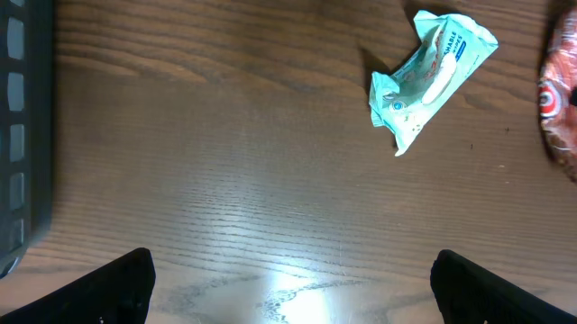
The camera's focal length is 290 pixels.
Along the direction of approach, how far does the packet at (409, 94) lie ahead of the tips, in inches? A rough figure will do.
7 inches.
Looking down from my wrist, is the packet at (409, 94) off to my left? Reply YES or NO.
NO.
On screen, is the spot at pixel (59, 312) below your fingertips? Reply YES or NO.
YES.
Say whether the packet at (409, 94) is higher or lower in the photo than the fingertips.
Higher.
